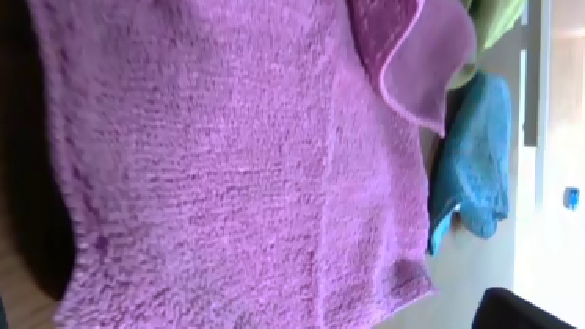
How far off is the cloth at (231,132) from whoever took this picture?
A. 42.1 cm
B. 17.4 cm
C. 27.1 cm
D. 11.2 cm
B
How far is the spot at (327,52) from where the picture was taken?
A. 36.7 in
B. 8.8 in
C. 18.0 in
B
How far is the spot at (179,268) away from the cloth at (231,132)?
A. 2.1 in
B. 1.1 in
A
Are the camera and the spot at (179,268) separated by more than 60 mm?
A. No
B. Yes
B
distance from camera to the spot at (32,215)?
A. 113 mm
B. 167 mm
A
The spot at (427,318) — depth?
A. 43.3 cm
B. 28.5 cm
A
